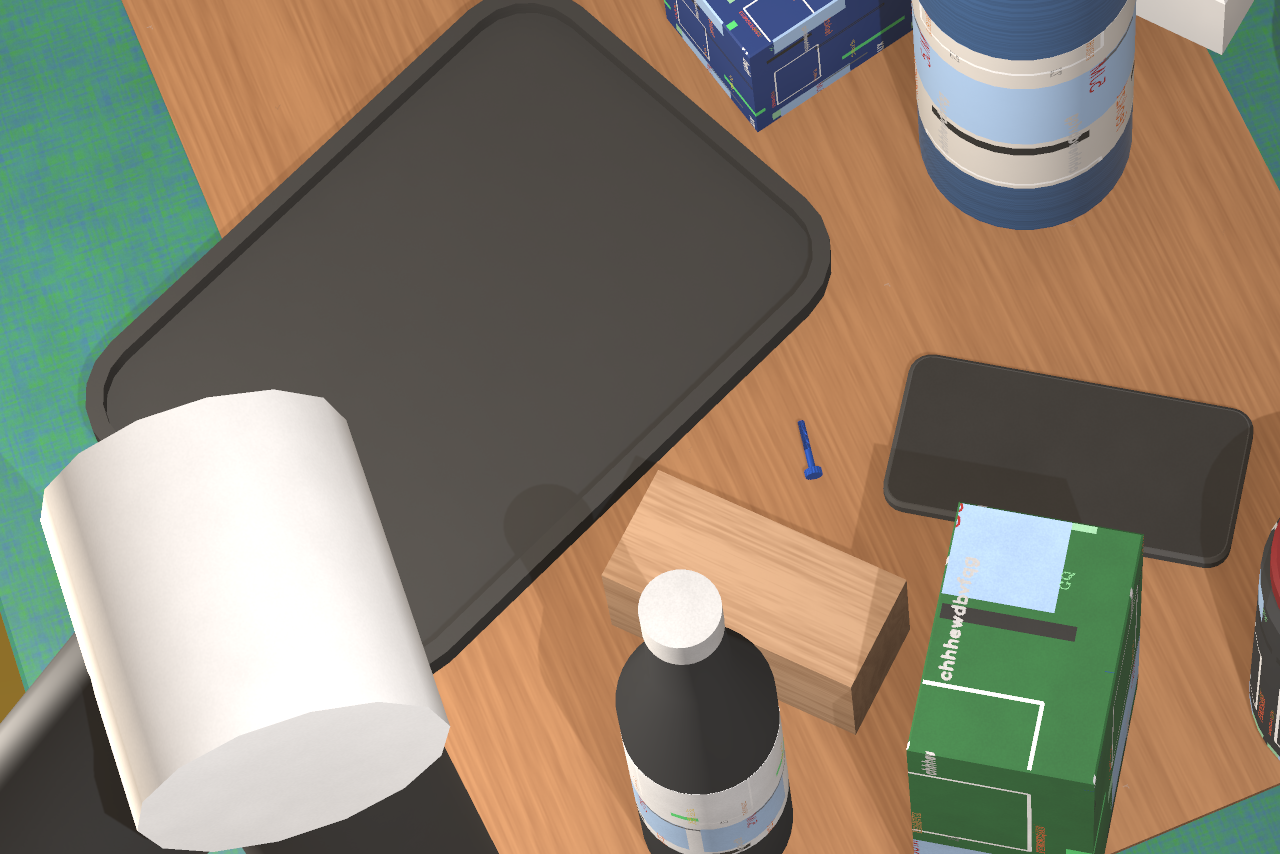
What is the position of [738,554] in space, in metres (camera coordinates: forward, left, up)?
(2.136, -0.039, -0.050)

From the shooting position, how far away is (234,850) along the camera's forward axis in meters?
2.16

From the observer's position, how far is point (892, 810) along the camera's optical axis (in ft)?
7.05

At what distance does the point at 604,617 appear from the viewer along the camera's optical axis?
2188 millimetres

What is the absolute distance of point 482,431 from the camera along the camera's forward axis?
2.22 m

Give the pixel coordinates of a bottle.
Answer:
[702, 728]

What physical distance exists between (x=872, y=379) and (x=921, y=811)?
23.7 centimetres

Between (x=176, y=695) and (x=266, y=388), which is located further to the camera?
(x=266, y=388)

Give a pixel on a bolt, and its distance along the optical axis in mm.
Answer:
(811,469), 2199 mm

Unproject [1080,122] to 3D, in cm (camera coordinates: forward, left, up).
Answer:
(216.1, -17.4, 12.0)

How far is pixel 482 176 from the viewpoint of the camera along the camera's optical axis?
2.26 m

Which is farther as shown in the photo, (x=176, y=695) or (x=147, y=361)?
(x=147, y=361)

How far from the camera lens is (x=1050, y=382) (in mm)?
2205

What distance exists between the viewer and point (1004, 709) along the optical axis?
1990mm

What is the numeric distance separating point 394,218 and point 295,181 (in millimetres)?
44

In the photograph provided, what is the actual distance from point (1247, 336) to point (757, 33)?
0.23m

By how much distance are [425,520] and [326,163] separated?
0.534 ft

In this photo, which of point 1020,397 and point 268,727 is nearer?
point 268,727

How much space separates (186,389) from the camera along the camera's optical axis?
7.337 feet
